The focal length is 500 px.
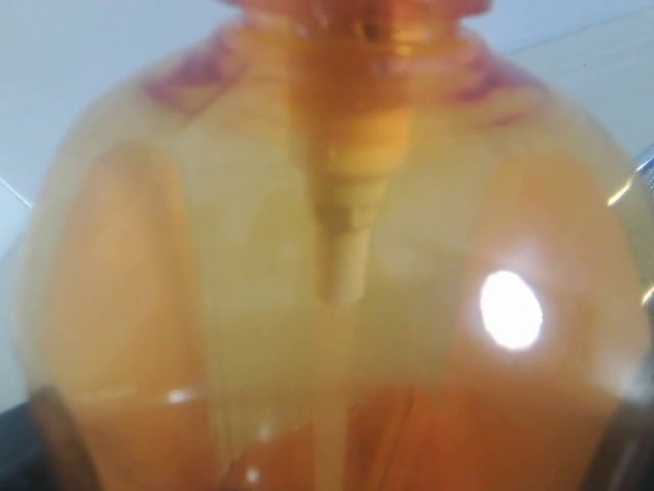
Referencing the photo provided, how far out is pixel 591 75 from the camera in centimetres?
38.7

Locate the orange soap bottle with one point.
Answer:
[328, 255]

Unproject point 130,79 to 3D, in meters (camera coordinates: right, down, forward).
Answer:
(-0.189, -0.140, 0.493)

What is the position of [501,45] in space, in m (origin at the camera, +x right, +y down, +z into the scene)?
(0.151, -0.152, 0.434)

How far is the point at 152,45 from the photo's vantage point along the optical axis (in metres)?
0.466

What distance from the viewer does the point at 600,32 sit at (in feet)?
1.362

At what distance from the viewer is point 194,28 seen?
1.474 ft

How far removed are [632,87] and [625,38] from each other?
69 mm

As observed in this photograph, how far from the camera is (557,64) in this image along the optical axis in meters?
0.413

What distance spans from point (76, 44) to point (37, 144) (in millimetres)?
156

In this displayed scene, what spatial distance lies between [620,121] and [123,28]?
0.411 meters

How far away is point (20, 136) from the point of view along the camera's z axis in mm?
567

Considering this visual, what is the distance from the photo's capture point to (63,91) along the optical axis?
1.685ft

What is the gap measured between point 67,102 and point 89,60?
6.3 centimetres

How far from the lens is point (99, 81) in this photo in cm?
50.0
